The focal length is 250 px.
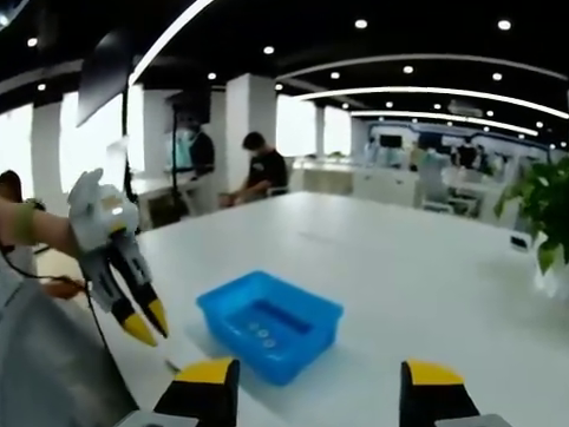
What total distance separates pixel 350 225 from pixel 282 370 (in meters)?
0.626

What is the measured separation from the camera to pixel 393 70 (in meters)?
3.525

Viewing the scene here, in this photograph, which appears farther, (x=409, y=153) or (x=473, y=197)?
(x=409, y=153)

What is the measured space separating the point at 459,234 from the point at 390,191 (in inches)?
77.43

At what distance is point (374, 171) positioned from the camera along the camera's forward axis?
2.726 m

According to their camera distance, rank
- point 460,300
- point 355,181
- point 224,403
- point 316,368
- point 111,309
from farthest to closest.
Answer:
point 355,181 → point 460,300 → point 316,368 → point 111,309 → point 224,403

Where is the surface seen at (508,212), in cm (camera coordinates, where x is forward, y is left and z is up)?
(172.7, -217.0, 8.0)

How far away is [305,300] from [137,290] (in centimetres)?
22.0

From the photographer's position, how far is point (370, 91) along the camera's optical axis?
4548 millimetres

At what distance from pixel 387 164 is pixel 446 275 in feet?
16.962

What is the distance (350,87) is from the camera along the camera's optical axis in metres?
4.712

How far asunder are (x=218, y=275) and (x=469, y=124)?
551.4 cm

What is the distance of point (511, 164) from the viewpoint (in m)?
2.051

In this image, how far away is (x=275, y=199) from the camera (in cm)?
122.2

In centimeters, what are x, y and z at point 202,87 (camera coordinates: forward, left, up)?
(170.6, 66.0, 98.6)

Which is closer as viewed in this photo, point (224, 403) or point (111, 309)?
point (224, 403)

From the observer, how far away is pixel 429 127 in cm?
454.8

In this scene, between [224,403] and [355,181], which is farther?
[355,181]

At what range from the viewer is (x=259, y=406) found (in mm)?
202

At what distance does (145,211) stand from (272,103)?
2624 mm

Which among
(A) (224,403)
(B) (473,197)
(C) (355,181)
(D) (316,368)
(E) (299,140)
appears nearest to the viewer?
(A) (224,403)

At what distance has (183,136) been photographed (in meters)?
1.868

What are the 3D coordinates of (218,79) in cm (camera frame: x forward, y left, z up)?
(395.3, 123.6, 242.5)
